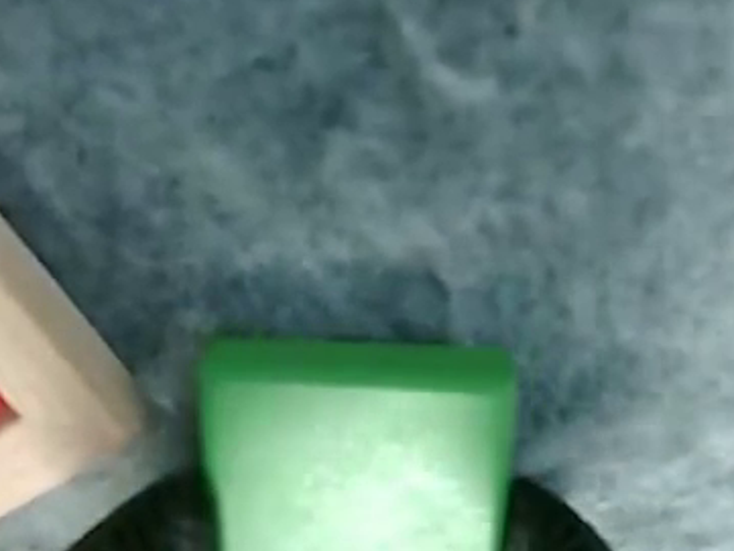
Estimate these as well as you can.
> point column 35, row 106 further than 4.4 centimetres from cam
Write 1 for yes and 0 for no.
1
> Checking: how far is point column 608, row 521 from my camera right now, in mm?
Approximately 119 millimetres.
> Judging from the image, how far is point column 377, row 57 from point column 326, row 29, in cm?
About 0.6 centimetres apart.
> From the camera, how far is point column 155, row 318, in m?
Its depth is about 0.108 metres.
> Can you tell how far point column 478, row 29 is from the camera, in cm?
Point column 478, row 29 sits about 9.5 centimetres away.
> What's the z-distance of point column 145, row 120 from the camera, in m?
That's 0.099 metres.
